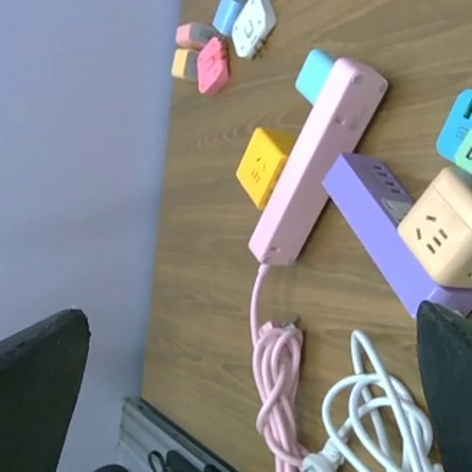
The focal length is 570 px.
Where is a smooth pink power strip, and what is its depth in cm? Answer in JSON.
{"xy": [351, 94], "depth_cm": 46.2}
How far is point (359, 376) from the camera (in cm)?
46.7
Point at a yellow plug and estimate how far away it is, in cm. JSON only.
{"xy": [269, 148], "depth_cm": 52.7}
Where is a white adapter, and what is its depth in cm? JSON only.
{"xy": [256, 22], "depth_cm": 65.4}
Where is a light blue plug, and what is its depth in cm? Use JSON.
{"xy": [317, 66], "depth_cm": 49.2}
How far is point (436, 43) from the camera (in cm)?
44.7
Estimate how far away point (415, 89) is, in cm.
46.3
